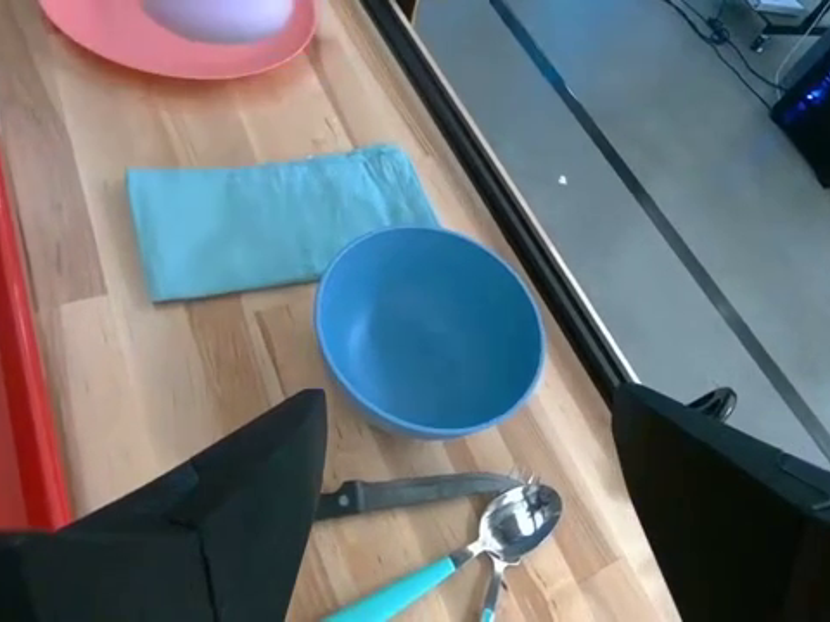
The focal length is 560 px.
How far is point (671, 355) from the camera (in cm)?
165.8
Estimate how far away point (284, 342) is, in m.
0.396
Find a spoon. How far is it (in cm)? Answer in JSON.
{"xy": [519, 519], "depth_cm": 35.6}
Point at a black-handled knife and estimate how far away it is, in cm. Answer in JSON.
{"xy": [362, 498], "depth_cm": 34.3}
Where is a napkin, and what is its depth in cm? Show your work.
Position in the image: (242, 227)
Edge pixels: (137, 236), (431, 208)
Size in pixels = sqrt((431 - 137)^2 + (236 - 208)^2) = 295 px
Physical size: about 23.2 cm
Distance from the camera = focal length * physical size / size in pixels = 560 * 23.2 / 295 = 44.0 cm
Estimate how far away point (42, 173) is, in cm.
41.2
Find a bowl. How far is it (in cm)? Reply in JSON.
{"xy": [427, 318], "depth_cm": 41.3}
